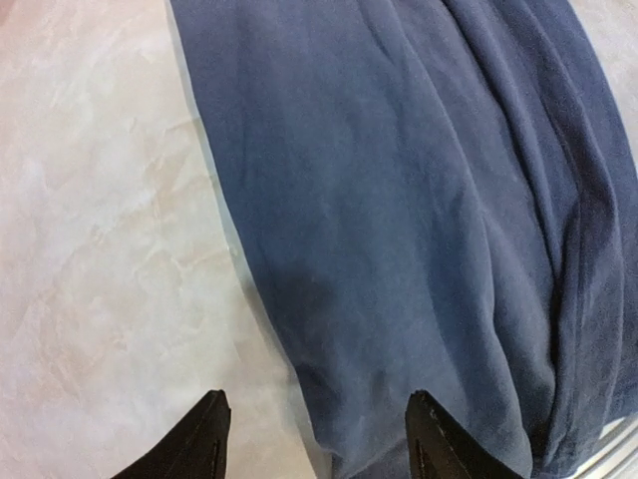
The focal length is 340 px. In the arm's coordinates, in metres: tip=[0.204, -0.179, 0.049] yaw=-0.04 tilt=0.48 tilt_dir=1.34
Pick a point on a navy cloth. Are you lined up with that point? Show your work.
Navy cloth: at (424, 165)
Going straight down, the gripper lands at: (307, 366)
Error right in the image: about 0.050 m
Error up in the image: about 0.084 m
Image right, in the arm's axes = (cos(yaw), sin(yaw)) = (cos(-0.04), sin(-0.04)) = (0.999, -0.040)
Image up, in the arm's axes = (-sin(yaw), cos(yaw)) = (0.040, 0.999)
Move = error right * image right + error up * image up = 0.050 * (0.999, -0.040) + 0.084 * (0.040, 0.999) = (0.053, 0.082) m
Goal = tip + move = (0.204, -0.179) + (0.053, 0.082) = (0.257, -0.097) m
Length of the move = sqrt(0.053^2 + 0.082^2) = 0.098 m
Lined up (within 0.02 m)? 0.098 >= 0.02, so no
